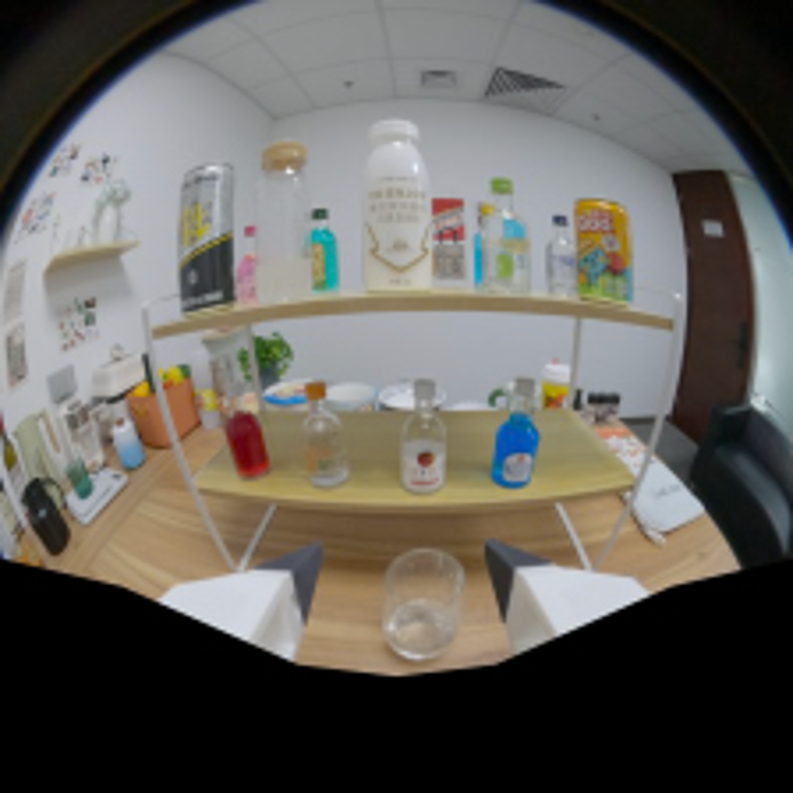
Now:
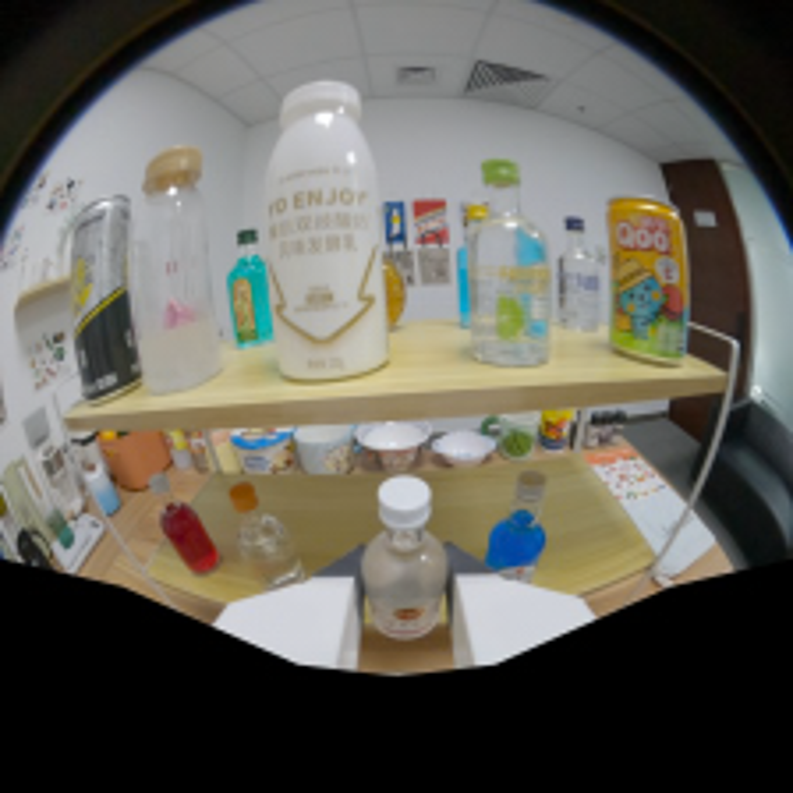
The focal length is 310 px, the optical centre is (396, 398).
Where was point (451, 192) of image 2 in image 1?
[469, 192]
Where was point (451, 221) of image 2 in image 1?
[467, 219]
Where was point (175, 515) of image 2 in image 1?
[241, 418]
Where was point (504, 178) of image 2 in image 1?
[504, 190]
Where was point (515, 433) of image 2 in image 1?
hidden
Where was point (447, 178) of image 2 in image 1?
[465, 179]
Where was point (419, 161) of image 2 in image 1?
[439, 161]
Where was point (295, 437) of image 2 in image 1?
hidden
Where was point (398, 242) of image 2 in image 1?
hidden
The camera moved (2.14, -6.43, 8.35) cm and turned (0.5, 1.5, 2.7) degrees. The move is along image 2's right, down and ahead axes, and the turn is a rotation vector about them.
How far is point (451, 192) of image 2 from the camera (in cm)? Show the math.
Match in image 1: (469, 192)
Lens distortion: too large to triangulate
Estimated depth ≈ 157.8 cm
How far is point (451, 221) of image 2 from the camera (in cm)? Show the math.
Match in image 1: (467, 219)
Lens distortion: too large to triangulate
Estimated depth ≈ 164.8 cm
